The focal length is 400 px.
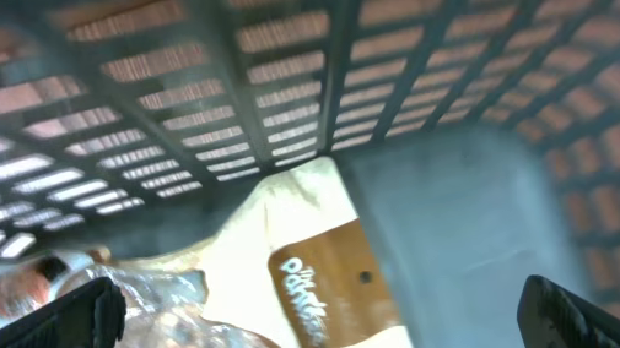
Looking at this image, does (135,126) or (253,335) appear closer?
(135,126)

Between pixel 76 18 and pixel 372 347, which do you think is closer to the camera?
pixel 76 18

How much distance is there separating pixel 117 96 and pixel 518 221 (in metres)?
0.262

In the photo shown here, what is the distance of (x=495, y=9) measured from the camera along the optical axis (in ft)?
0.459

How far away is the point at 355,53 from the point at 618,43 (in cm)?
12.8

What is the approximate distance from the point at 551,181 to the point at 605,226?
4.3 centimetres

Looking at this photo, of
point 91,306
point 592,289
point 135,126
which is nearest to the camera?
point 91,306

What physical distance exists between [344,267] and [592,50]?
0.568 ft

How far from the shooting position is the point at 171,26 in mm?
101

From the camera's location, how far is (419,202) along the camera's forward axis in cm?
27.5

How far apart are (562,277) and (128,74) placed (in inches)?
11.37

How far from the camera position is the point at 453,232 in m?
0.273

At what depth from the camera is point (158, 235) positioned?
0.869 ft

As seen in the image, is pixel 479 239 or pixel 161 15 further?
pixel 479 239

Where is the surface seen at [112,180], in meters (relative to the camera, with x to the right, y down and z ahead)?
(-0.097, 0.003, 0.198)

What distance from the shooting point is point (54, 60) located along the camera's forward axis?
101mm

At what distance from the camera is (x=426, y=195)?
0.276 metres

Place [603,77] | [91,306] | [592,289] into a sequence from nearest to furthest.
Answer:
[91,306] < [603,77] < [592,289]

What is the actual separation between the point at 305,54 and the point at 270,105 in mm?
37

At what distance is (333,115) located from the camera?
0.658ft

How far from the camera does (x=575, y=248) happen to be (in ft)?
0.849

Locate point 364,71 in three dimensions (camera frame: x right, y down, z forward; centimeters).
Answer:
(2.2, -4.2, 16.2)

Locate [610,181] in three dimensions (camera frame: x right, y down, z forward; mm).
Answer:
(172, 5, 220)
